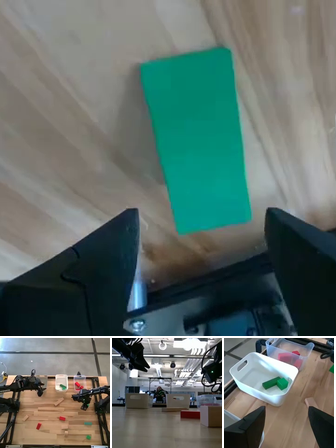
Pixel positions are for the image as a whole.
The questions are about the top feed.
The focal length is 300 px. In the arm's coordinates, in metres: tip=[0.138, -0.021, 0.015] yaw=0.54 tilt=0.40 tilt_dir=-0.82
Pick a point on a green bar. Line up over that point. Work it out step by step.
Green bar: pixel (197, 140)
Spot straight below the gripper: (201, 197)
Error right in the image ~ -0.001 m
Error up in the image ~ 0.023 m
Image right, in the arm's axes = (cos(yaw), sin(yaw)) = (cos(0.54), sin(0.54)) = (0.858, 0.514)
Image up, in the arm's axes = (-sin(yaw), cos(yaw)) = (-0.514, 0.858)
Move = error right * image right + error up * image up = -0.001 * (0.858, 0.514) + 0.023 * (-0.514, 0.858) = (-0.013, 0.019) m
Target = tip + move = (0.138, -0.021) + (-0.013, 0.019) = (0.125, -0.002) m
Length of the move = sqrt((-0.013)**2 + 0.019**2) = 0.023 m
Lined up to begin with (within 0.02 m)? 0.023 >= 0.02, so no
